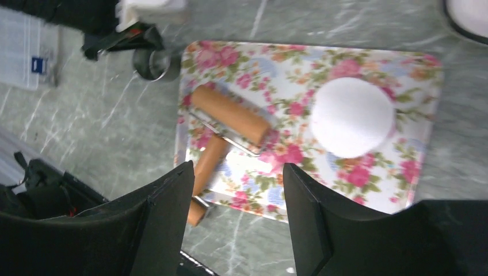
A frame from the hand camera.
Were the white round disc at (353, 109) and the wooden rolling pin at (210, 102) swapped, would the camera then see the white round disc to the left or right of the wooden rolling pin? left
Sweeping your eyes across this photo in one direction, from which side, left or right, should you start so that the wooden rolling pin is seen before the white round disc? left
